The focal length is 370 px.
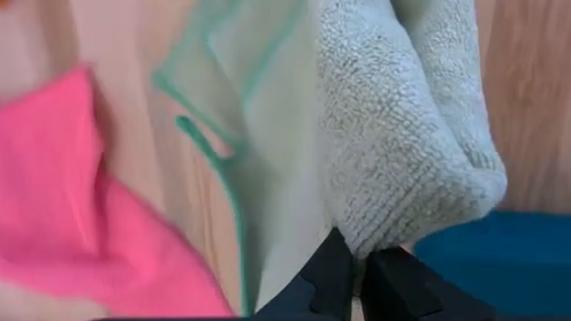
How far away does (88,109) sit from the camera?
10.76 inches

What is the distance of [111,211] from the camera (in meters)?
0.301

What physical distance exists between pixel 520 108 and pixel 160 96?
229 mm

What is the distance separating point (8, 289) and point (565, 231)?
1.517 feet

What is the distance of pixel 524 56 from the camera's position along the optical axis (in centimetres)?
19.8

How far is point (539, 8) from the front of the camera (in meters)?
0.189

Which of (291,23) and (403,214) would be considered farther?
(291,23)

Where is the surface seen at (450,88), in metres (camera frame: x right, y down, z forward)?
(0.044, -0.019, 0.097)

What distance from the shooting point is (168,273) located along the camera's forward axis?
306 millimetres

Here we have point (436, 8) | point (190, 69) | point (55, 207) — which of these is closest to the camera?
point (436, 8)

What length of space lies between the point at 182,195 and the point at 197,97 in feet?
0.249

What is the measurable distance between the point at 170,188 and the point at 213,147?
0.165 ft

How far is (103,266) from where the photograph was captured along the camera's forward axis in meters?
0.312

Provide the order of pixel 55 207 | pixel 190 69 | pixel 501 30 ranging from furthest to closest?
pixel 55 207 > pixel 190 69 > pixel 501 30

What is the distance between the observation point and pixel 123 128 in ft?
0.919

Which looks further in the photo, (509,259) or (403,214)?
(509,259)

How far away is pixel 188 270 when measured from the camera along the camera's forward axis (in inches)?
11.90

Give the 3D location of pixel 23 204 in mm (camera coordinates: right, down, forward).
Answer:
(-204, 35, 306)

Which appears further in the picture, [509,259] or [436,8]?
[509,259]

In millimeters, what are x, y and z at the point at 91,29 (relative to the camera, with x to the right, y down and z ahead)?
(-128, -87, 262)

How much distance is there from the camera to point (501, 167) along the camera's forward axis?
0.093 metres

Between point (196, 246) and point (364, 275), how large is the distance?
232mm

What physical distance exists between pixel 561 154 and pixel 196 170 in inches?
9.36
